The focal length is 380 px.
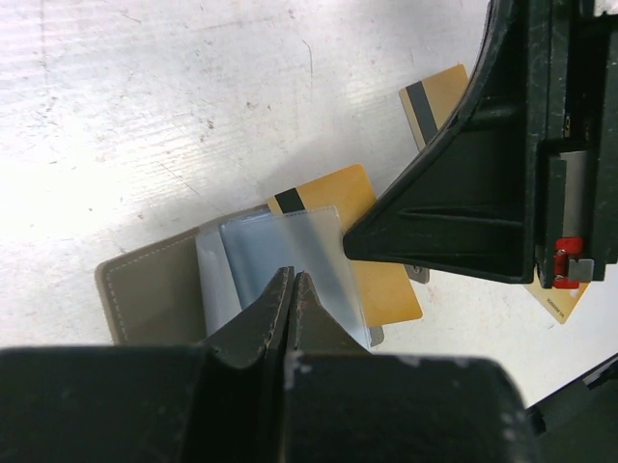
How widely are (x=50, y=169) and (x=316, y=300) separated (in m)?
0.150

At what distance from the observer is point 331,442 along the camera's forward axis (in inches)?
1.13

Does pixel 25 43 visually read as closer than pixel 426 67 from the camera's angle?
Yes

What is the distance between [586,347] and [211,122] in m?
0.346

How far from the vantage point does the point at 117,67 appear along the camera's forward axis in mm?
183

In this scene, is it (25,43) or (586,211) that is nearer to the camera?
(586,211)

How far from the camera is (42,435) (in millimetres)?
29

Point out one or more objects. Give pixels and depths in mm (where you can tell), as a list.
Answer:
- card holder [150, 289]
- held card [382, 280]: 186 mm

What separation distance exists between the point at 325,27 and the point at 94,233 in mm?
169

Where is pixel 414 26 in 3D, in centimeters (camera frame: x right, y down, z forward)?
(6.7, -13.1, 23.5)

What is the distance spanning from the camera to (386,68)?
23.1cm

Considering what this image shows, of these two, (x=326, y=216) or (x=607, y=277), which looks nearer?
(x=326, y=216)

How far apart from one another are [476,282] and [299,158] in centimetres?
15.6

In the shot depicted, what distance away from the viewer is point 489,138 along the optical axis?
0.135 meters

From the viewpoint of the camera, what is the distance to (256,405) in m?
0.052

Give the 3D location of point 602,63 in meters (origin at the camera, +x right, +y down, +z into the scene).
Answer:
(0.080, -0.047, 0.102)

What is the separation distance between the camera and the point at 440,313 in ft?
0.858

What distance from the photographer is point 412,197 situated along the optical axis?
15.7 cm
